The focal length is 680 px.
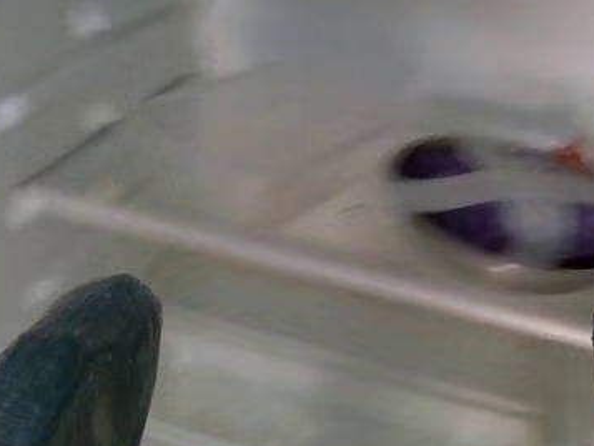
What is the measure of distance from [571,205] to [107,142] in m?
0.32

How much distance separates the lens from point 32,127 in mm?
420

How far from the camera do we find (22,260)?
1.430 ft

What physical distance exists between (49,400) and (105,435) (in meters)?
0.01

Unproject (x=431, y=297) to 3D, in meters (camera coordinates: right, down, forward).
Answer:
(0.073, 0.040, 0.359)

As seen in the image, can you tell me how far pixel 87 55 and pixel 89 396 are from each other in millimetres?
426

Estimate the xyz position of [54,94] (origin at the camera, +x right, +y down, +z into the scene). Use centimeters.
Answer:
(-15.2, -8.0, 43.5)

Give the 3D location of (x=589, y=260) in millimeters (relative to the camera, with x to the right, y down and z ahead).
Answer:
(160, 21, 360)

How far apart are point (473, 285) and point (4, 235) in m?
0.28

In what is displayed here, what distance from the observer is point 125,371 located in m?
0.08

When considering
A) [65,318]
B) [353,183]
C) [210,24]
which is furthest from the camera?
[210,24]

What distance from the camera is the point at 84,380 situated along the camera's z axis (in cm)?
7.0

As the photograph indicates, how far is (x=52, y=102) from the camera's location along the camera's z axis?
435 mm

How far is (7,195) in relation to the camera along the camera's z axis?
0.41m

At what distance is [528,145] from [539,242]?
4.97 inches

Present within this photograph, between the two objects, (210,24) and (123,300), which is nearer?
(123,300)

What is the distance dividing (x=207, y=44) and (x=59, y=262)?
243mm

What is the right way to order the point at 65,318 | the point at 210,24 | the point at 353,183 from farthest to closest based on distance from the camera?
1. the point at 210,24
2. the point at 353,183
3. the point at 65,318

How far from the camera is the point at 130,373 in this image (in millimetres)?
86

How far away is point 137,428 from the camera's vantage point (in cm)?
9.3

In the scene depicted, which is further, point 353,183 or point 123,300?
point 353,183

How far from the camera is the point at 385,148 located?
465 mm
